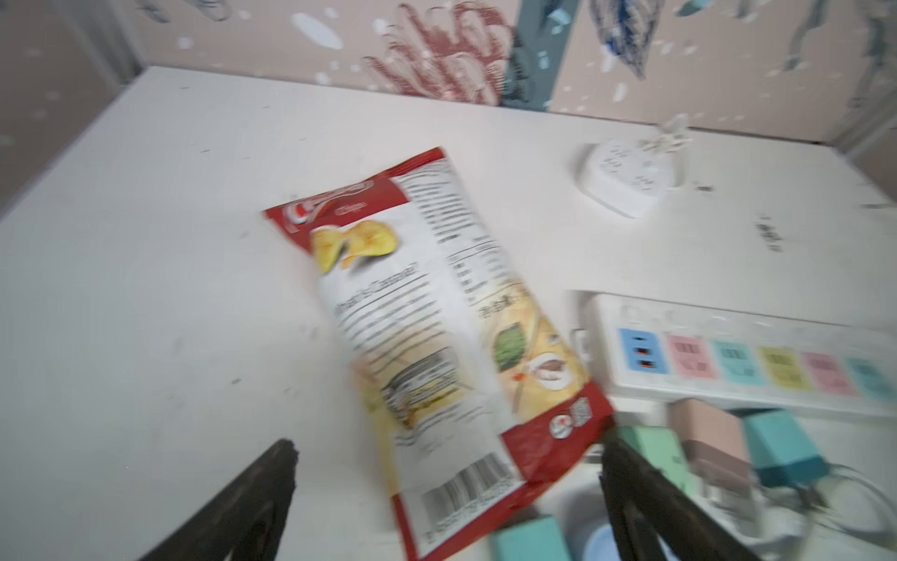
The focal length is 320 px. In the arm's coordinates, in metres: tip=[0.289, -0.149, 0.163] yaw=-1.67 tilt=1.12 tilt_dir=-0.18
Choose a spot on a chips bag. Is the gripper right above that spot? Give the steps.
Chips bag: at (487, 406)
Spot straight below the gripper: (409, 490)
Gap right in the picture: about 0.053 m
Gap up in the picture: about 0.049 m
Picture right, in the arm's axes = (cos(yaw), sin(yaw)) = (cos(-1.67), sin(-1.67)) = (-0.099, -0.995)
Picture up, in the arm's axes = (-sin(yaw), cos(yaw)) = (0.995, -0.099)
Move = gap right * picture right + gap up * picture up = 0.053 * (-0.099, -0.995) + 0.049 * (0.995, -0.099) = (0.044, -0.058) m
Target = tip + move = (0.289, -0.149) + (0.044, -0.058) = (0.333, -0.207) m
Distance to move = sqrt(0.044^2 + (-0.058)^2) = 0.073 m
Lined up (within 0.02 m)? 0.073 >= 0.02, so no
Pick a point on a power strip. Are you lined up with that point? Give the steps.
Power strip: at (668, 351)
Spot straight below the gripper: (409, 490)
Gap right in the picture: about 0.207 m
Gap up in the picture: about 0.091 m
Picture right, in the arm's axes = (cos(yaw), sin(yaw)) = (cos(-1.67), sin(-1.67)) = (-0.099, -0.995)
Picture up, in the arm's axes = (-sin(yaw), cos(yaw)) = (0.995, -0.099)
Move = gap right * picture right + gap up * picture up = 0.207 * (-0.099, -0.995) + 0.091 * (0.995, -0.099) = (0.070, -0.215) m
Target = tip + move = (0.289, -0.149) + (0.070, -0.215) = (0.359, -0.364) m
Distance to move = sqrt(0.070^2 + (-0.215)^2) = 0.226 m
Lined up (within 0.02 m)? 0.226 >= 0.02, so no
